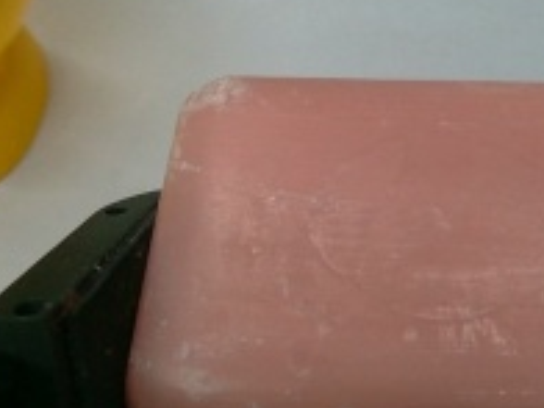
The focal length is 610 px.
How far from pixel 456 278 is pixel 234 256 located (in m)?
0.026

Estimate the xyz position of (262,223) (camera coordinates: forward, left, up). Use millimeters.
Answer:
(75, 1, -2)

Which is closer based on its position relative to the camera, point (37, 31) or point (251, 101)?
point (251, 101)

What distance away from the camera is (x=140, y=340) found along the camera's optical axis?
0.073 meters

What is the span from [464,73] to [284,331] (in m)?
0.101

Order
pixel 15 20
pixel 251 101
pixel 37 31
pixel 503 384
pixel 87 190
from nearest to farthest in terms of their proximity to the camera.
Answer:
pixel 503 384, pixel 251 101, pixel 15 20, pixel 87 190, pixel 37 31

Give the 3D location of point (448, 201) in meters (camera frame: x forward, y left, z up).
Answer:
(0.073, -0.022, 0.000)

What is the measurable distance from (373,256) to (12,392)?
0.136ft

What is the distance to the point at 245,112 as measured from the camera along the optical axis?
0.278 feet

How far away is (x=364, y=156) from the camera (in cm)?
7.8

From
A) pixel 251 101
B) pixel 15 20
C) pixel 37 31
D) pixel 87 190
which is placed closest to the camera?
pixel 251 101

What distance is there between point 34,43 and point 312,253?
0.402ft

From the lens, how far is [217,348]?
0.069 metres

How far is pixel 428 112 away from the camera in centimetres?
8.0

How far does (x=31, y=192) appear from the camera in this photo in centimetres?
14.9

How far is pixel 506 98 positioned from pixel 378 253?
3.0cm

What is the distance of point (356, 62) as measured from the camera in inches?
6.00

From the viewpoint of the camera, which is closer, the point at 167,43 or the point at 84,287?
the point at 84,287

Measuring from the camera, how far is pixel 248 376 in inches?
2.62

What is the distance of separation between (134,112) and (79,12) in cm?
4.2

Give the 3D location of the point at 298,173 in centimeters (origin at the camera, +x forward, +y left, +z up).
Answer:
(7.8, -0.4, 0.4)

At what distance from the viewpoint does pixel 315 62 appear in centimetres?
15.5

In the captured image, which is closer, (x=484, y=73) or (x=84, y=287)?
(x=84, y=287)
